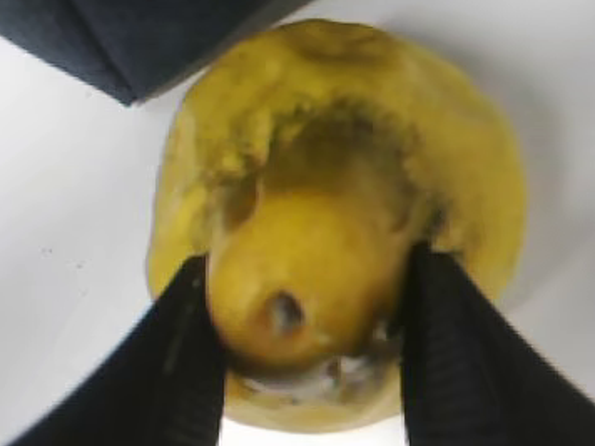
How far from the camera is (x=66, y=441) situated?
7.9 cm

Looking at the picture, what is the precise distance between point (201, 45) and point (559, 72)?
80 mm

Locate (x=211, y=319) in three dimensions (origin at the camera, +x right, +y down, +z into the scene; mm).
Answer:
(-11, 12, 108)

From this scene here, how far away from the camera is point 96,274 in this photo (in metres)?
0.21

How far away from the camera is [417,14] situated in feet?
0.62

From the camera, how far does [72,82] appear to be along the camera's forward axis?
21.8cm

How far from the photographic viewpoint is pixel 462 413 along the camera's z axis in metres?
0.09

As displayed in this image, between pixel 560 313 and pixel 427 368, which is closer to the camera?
pixel 427 368

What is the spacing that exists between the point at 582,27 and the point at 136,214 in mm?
116

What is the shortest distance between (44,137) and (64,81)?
16 millimetres

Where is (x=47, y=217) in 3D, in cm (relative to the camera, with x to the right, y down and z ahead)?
(-6.5, -0.2, 21.8)

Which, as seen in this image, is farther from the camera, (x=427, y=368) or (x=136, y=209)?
(x=136, y=209)

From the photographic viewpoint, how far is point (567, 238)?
0.17m

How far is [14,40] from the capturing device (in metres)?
0.18

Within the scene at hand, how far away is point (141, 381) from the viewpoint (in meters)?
0.09

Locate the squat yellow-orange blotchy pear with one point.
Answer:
[336, 217]
